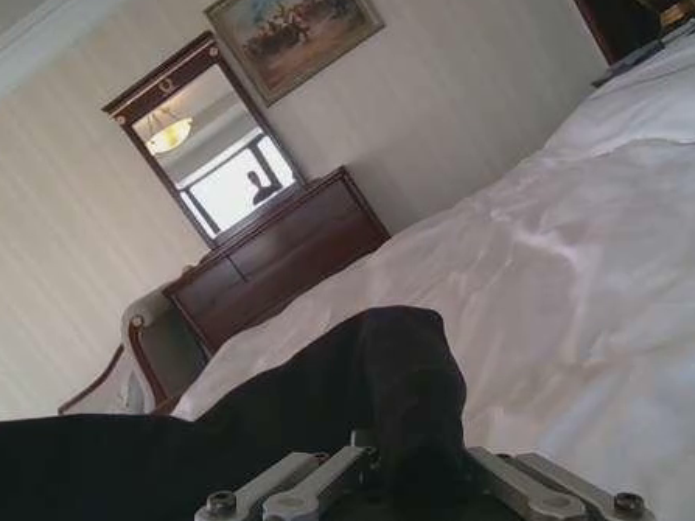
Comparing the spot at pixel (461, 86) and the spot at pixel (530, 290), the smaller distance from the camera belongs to the spot at pixel (530, 290).
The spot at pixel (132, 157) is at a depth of 362 centimetres.
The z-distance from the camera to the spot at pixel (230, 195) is 361 centimetres.
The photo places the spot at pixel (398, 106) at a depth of 354 centimetres.
